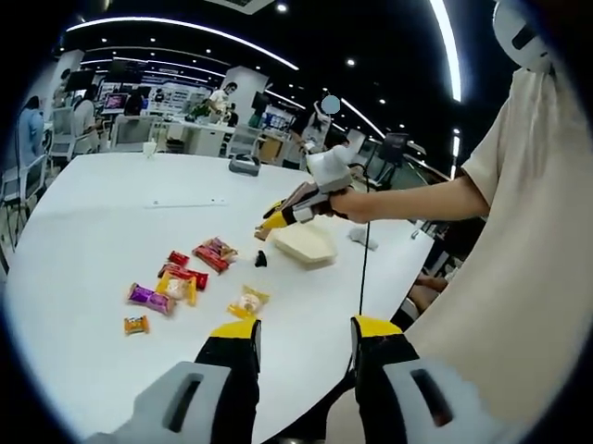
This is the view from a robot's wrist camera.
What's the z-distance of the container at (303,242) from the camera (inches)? 23.0 in
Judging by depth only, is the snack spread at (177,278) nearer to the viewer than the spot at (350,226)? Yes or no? Yes
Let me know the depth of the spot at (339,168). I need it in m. 0.315 m
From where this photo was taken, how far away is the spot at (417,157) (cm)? 488.7 cm
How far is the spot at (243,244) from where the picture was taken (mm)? 469 mm
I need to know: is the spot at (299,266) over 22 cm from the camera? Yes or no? Yes
